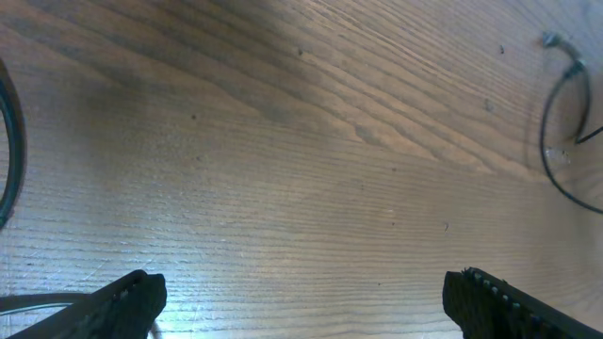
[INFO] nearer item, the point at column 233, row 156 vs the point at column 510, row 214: the point at column 233, row 156
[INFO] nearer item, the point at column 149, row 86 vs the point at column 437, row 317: the point at column 149, row 86
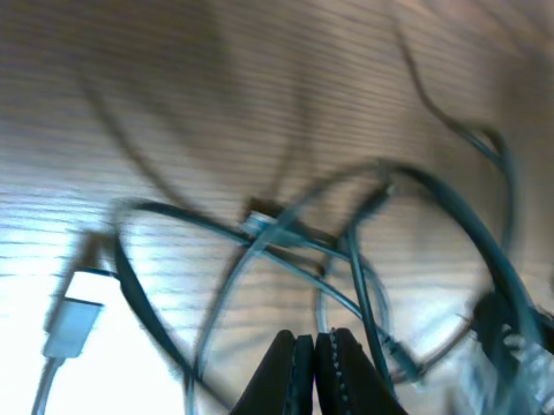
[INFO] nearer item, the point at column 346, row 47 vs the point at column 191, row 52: the point at column 191, row 52
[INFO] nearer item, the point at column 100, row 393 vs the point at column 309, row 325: the point at column 100, row 393
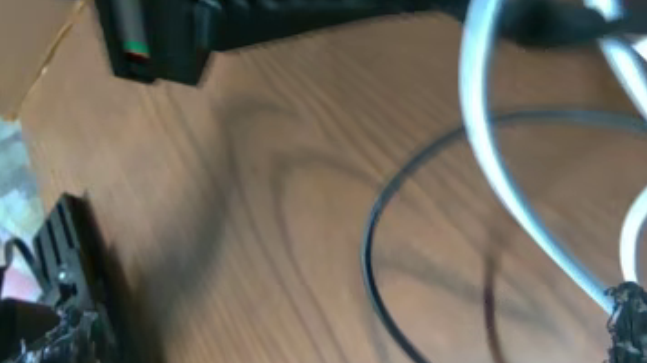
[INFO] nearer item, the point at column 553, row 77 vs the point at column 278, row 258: the point at column 553, row 77
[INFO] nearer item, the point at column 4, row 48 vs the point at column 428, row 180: the point at column 428, row 180
